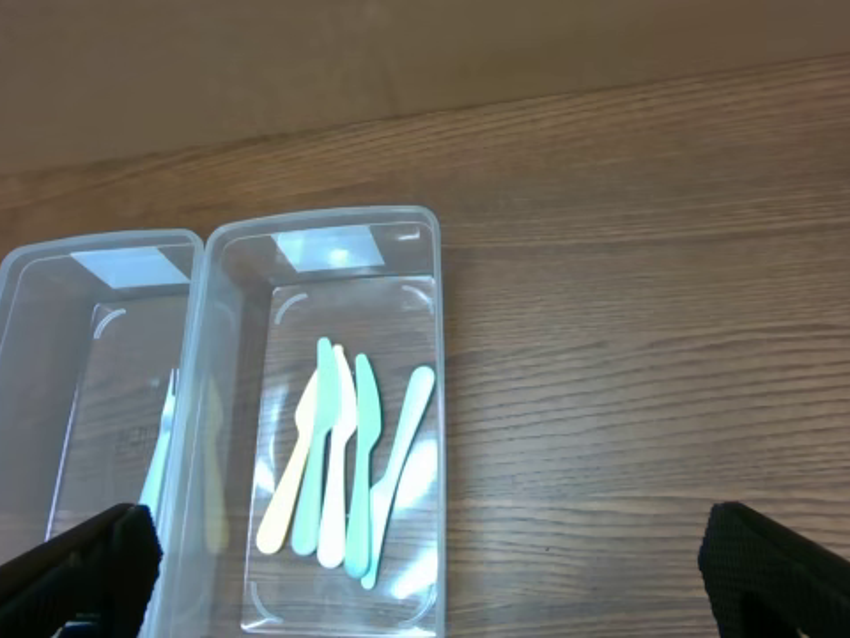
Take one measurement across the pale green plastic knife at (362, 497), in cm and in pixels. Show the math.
Real size ≈ 16.1 cm
Opposite edges: (358, 577), (370, 368)
Size in pixels = √((370 − 358)² + (577 − 368)²) = 209 px
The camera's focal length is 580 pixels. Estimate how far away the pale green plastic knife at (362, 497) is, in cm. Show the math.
Depth = focal length × real size / size in pixels = 580 × 16.1 / 209 = 44.7 cm
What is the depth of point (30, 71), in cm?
51.9
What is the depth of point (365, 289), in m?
0.522
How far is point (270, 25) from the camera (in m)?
0.484
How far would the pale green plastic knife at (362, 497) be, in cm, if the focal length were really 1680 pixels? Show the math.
Depth = focal length × real size / size in pixels = 1680 × 16.1 / 209 = 129.4 cm
